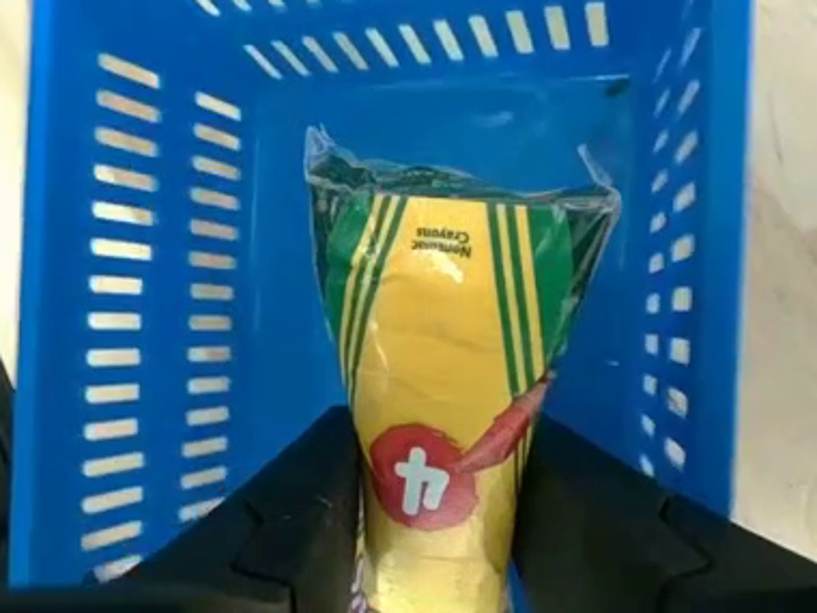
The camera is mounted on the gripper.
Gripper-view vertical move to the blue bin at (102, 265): up
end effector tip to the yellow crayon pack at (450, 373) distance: 3.2 centimeters
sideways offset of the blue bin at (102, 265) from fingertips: left 6.1 centimeters
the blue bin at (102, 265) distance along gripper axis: 2.8 centimeters
